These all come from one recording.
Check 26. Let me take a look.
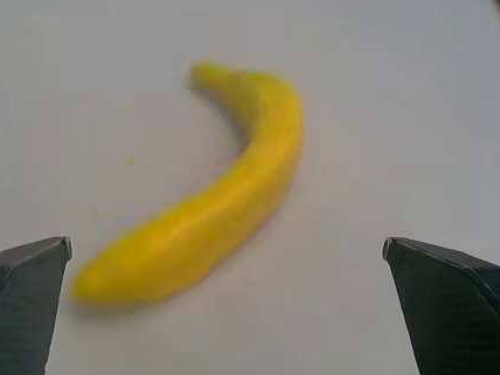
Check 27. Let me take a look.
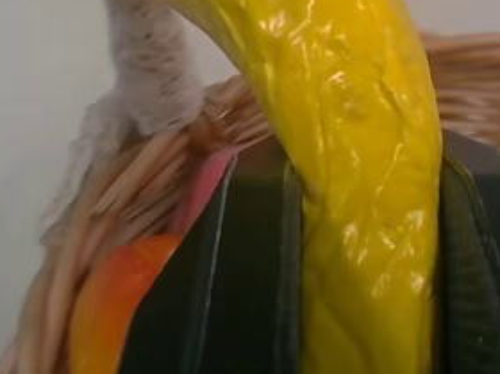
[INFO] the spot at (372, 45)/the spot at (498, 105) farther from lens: The spot at (498, 105).
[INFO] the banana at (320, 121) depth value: 76 mm.
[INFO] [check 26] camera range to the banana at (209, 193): 172 mm.
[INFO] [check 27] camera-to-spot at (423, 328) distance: 73 mm.
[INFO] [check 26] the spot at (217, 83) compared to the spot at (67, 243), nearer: The spot at (67, 243).
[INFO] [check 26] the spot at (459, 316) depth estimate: 75 mm.
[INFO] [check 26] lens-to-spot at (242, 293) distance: 173 mm.
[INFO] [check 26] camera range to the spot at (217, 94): 252 mm.
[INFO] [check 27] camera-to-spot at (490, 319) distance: 62 mm.
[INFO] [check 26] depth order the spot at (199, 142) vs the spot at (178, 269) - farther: The spot at (199, 142).
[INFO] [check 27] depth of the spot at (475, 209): 69 mm.
